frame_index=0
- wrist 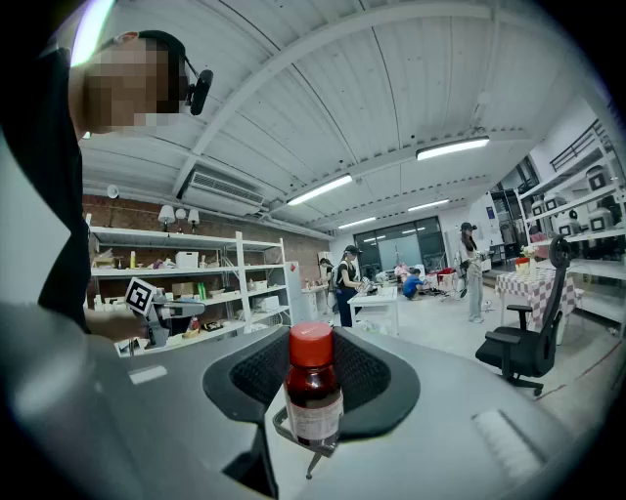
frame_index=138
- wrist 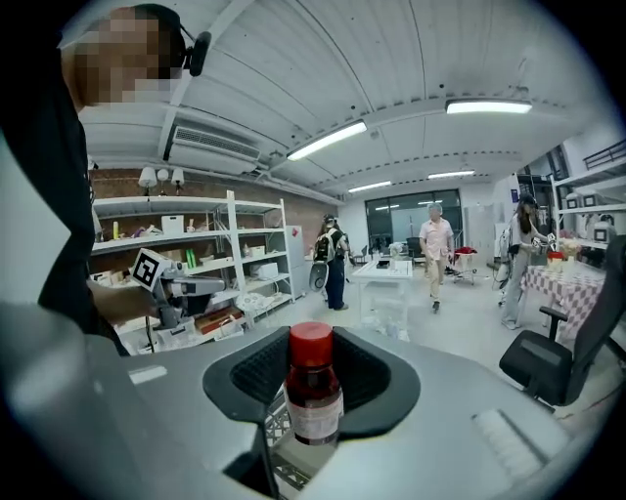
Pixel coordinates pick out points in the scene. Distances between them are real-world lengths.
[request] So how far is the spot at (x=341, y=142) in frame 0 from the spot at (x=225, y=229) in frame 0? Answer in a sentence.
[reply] The direct distance between the spot at (x=341, y=142) in frame 0 and the spot at (x=225, y=229) in frame 0 works out to 8.4 feet.
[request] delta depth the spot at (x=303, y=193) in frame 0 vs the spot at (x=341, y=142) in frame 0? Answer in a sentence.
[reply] The distance from the camera to the spot at (x=303, y=193) in frame 0 exceeds that to the spot at (x=341, y=142) in frame 0 by 2.1 feet.
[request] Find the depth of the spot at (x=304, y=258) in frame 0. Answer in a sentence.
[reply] From where the picture was taken, the spot at (x=304, y=258) in frame 0 is about 15.7 feet away.
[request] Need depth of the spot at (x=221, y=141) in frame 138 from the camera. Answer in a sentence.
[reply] Relative to the camera, the spot at (x=221, y=141) in frame 138 sits at a depth of 5.1 feet.
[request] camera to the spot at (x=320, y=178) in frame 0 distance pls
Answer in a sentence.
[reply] Judging by eye, the spot at (x=320, y=178) in frame 0 is 8.6 feet from the camera.
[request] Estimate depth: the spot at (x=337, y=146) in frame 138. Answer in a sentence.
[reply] Seen from the camera, the spot at (x=337, y=146) in frame 138 lies at a depth of 7.8 feet.
